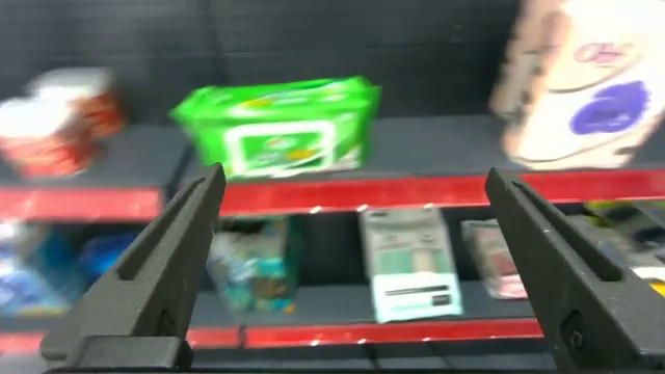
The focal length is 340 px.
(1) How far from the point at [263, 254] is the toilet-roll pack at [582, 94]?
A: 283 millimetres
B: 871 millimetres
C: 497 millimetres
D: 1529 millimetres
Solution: C
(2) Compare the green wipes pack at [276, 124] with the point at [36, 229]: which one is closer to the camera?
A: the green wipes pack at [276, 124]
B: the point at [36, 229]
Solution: A
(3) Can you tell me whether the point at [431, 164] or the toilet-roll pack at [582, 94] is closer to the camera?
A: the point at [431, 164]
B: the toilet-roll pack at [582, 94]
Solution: B
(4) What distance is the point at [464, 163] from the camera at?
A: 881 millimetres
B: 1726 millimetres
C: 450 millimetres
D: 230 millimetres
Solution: C
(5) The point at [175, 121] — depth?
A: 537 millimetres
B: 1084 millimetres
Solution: A
